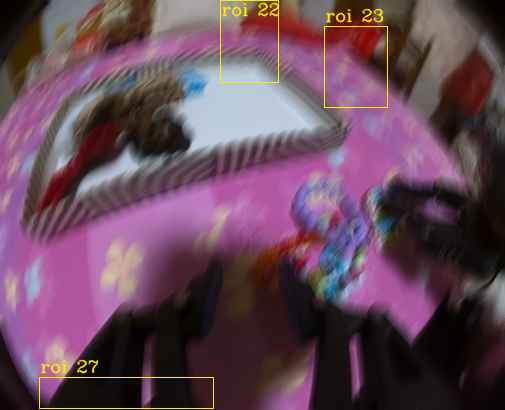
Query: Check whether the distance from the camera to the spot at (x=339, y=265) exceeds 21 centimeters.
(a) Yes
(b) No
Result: b
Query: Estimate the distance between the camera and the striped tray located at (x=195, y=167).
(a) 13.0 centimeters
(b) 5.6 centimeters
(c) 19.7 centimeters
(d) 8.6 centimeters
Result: a
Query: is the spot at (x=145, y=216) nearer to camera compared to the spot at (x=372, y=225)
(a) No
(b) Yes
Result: b
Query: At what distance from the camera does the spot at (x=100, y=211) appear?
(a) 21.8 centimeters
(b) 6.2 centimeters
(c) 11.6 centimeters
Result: c
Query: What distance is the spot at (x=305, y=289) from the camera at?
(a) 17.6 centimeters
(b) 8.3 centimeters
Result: b
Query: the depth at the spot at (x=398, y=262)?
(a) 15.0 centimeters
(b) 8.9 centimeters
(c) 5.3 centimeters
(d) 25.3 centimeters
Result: a
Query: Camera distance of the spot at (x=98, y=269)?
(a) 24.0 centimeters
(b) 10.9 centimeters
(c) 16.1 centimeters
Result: b
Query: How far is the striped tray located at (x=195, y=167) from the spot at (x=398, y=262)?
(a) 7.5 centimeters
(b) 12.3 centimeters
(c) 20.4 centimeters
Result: c
